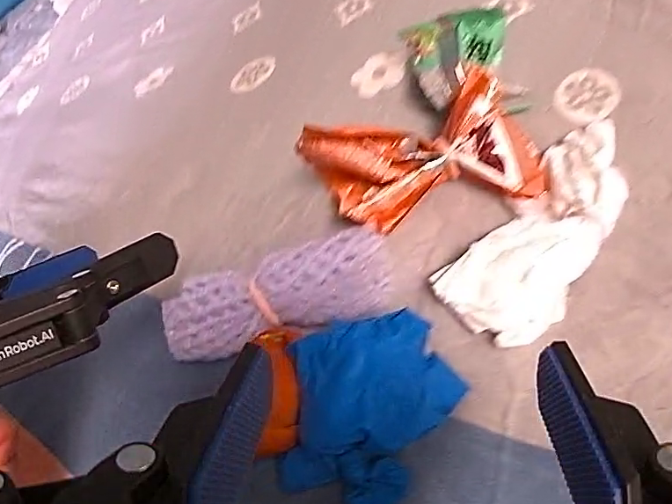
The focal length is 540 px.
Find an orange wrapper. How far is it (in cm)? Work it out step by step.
Location: (376, 171)
Edges: (333, 193), (519, 126)
Size in pixels = √((519 - 333)² + (193 - 126)²) = 198 px
Real size ≈ 11.8 cm
Distance from the camera = focal length × real size / size in pixels = 540 × 11.8 / 198 = 32.2 cm
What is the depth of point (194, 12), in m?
0.587
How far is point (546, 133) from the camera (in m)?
0.325
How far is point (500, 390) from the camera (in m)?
0.236
